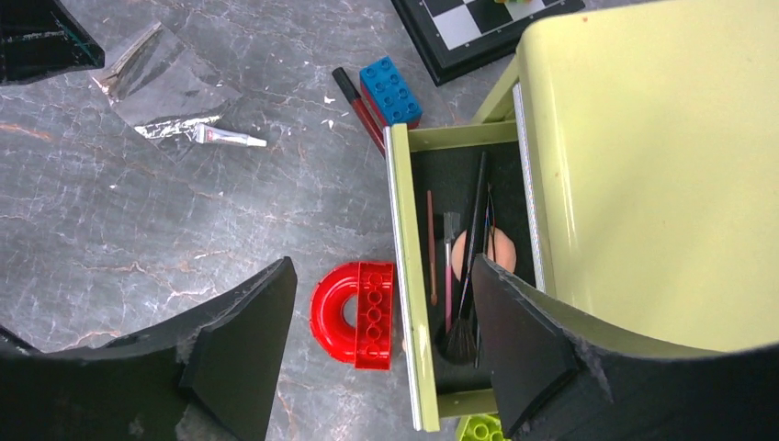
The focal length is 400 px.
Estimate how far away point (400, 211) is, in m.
0.321
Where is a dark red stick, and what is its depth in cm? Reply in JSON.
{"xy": [339, 73], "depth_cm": 39.6}
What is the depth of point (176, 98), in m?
0.396
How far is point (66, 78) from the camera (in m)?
0.398
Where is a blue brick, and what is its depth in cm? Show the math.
Pixel: (396, 106)
Edge pixels: (370, 65), (405, 123)
Size in pixels = √((405 - 370)² + (123 - 65)²) = 68 px
Actual size ≈ 6.3 cm
Distance from the camera = focal length · actual size / size in pixels = 400 · 6.3 / 68 = 37.1 cm
